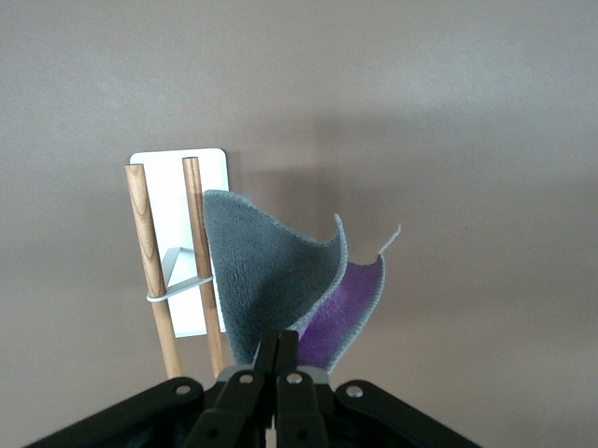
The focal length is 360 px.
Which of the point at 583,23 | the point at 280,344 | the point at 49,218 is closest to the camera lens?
the point at 280,344

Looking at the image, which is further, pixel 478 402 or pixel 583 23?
pixel 478 402

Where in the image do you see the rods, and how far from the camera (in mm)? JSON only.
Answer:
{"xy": [149, 261], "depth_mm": 317}

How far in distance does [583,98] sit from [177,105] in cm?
51.6

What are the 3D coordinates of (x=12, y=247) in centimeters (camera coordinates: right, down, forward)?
(-33.6, 2.3, 41.7)

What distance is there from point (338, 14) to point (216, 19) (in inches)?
5.27

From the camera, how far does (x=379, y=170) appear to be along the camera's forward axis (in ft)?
1.507

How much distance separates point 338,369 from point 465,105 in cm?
40.5

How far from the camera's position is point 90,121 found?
39.2cm

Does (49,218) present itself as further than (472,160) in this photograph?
No

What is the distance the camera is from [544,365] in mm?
601

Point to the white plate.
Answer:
(177,163)

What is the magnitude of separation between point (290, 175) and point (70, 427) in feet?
1.218

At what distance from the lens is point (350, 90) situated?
1.396 ft

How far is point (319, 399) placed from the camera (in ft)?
0.378

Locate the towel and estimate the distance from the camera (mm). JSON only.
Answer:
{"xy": [271, 289], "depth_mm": 188}

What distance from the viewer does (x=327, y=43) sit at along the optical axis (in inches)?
16.00

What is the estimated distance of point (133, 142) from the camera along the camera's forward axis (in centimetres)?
40.5

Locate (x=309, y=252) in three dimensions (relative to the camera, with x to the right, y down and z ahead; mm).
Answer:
(5, 14, 213)

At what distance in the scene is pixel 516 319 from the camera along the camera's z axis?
0.564 meters
